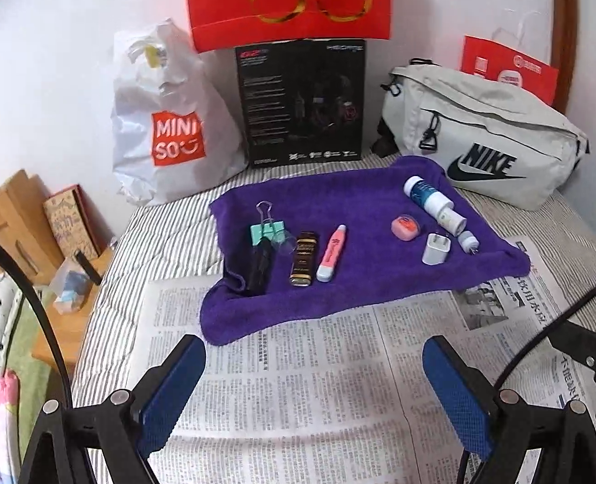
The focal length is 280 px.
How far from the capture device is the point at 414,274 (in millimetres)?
263

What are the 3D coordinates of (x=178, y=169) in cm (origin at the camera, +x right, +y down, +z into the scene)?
(-19.0, -11.6, 40.6)

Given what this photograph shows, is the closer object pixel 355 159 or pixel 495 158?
pixel 495 158

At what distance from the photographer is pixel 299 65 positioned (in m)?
0.382

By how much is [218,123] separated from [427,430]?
1.531 ft

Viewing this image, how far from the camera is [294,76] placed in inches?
15.54

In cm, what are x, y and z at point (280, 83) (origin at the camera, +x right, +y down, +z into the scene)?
(-3.1, -25.7, 40.1)

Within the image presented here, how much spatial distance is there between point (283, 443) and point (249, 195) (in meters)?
0.318

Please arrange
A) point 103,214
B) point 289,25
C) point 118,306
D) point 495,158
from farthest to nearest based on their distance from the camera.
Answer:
point 103,214 → point 495,158 → point 289,25 → point 118,306

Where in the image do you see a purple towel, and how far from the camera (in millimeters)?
(364,199), 410 millimeters

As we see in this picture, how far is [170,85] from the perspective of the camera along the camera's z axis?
0.972ft

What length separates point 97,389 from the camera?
0.222 metres

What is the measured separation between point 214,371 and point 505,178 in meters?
0.500

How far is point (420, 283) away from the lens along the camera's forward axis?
10.75 inches

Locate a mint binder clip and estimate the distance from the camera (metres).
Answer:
(267, 230), 0.353 metres

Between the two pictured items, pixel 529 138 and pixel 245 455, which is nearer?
pixel 245 455

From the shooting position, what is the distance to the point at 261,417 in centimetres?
20.5

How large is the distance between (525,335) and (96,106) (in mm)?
857

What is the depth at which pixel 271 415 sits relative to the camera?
206 mm
